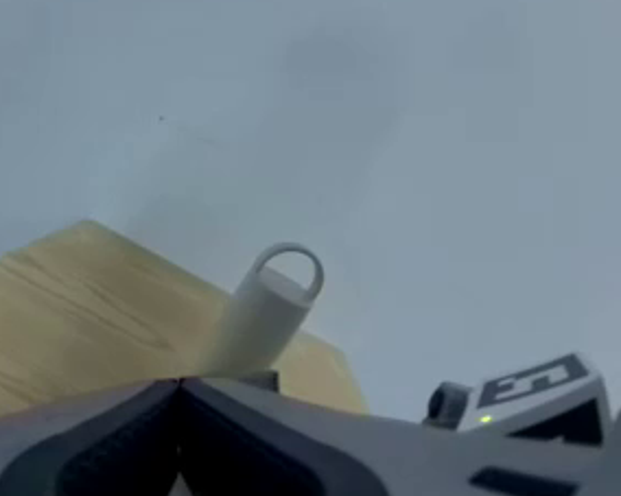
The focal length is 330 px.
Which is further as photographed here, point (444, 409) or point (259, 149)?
point (259, 149)

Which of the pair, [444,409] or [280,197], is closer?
[444,409]

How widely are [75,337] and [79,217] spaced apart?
36.0 centimetres

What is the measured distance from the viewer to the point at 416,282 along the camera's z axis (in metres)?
0.71

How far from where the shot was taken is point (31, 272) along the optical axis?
0.31 meters

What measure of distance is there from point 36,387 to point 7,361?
0.123 feet

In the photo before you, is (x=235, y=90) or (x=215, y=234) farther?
(x=215, y=234)

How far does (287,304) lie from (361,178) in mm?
434

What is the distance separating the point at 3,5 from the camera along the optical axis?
36.1 centimetres

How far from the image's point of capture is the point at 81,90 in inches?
18.35

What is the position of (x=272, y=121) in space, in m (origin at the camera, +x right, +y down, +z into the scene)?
(-0.058, -0.223, 0.564)

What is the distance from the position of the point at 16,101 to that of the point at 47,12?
0.20 meters

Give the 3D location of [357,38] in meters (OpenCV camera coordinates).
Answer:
(0.107, -0.366, 0.555)

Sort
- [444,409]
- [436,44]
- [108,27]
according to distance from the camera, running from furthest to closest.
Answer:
[436,44] → [108,27] → [444,409]

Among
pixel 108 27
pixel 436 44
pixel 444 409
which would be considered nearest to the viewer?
pixel 444 409

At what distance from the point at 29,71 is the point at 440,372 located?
43.70 inches

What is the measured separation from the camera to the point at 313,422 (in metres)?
0.09

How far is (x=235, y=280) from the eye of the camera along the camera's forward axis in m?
0.64

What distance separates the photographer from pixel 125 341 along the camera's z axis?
0.34 m

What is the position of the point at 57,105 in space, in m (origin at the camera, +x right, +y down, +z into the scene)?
(-0.460, -0.276, 0.461)

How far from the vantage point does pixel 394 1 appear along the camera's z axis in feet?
1.80

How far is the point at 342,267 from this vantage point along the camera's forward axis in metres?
0.67

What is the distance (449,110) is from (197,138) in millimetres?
475
